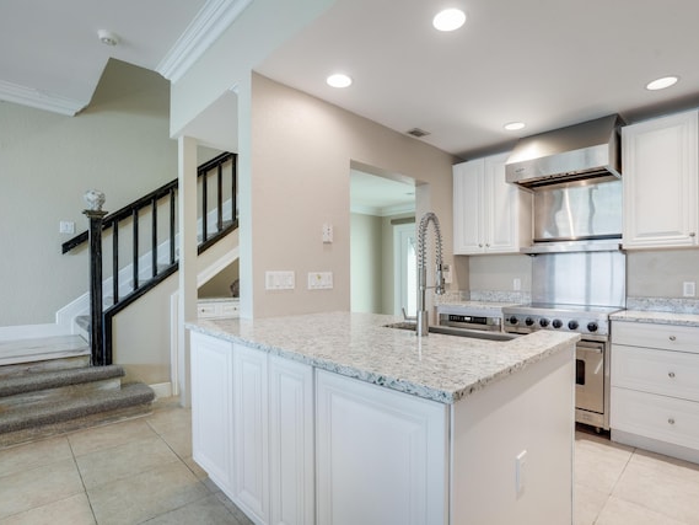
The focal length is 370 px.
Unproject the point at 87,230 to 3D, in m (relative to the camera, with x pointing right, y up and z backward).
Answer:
(-2.78, 0.34, -4.10)

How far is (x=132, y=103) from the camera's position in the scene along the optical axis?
435 centimetres

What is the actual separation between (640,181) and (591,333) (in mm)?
1202

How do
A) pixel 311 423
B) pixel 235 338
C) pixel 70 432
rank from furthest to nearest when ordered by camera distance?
pixel 70 432 > pixel 235 338 > pixel 311 423

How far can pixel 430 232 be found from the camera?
145 inches

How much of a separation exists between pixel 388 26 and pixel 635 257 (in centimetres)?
270

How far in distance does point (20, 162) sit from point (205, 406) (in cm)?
347

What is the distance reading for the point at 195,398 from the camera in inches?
85.3

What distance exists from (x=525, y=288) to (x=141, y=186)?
14.4 ft

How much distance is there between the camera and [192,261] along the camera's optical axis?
3351 mm

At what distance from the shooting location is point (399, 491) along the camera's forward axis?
41.2 inches

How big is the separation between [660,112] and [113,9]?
12.7ft

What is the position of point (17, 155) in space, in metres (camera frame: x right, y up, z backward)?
(-3.23, 1.04, -3.78)

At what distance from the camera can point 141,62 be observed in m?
2.96

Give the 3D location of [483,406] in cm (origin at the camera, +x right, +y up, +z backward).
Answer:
(38, -41, -105)

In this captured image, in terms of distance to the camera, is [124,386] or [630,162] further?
[124,386]

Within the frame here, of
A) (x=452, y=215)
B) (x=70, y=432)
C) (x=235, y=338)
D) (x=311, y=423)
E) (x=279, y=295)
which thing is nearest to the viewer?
(x=311, y=423)

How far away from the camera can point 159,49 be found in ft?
9.13

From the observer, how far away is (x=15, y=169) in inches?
148

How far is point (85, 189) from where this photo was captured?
13.5 feet

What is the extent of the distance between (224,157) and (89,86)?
1370 millimetres

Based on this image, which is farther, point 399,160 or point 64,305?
point 64,305

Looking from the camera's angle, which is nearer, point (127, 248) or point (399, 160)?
point (399, 160)
